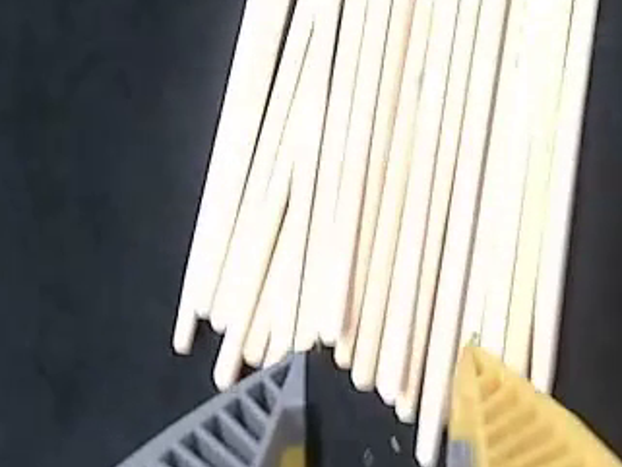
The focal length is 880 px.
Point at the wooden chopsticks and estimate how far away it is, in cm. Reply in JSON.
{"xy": [419, 80], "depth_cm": 21.6}
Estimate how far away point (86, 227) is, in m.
0.24
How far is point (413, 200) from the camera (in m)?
0.21
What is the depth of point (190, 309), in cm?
22.7
